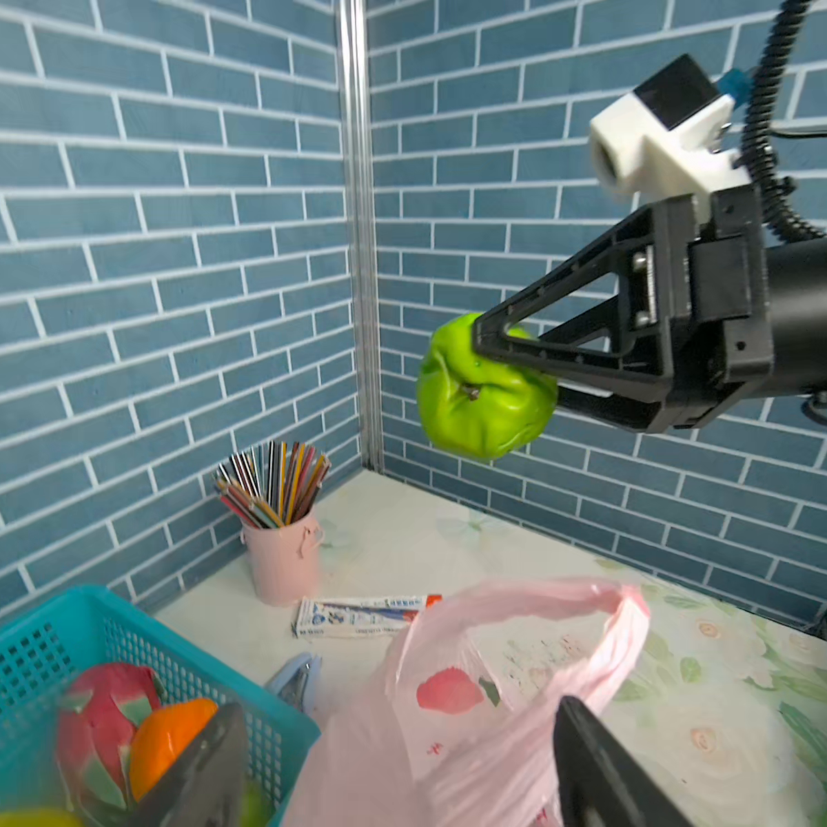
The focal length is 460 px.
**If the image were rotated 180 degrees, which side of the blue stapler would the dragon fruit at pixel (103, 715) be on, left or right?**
Right

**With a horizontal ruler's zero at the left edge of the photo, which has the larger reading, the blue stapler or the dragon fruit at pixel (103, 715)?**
The blue stapler

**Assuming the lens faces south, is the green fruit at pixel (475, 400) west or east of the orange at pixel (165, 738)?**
West

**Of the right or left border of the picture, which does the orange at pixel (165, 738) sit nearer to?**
Left

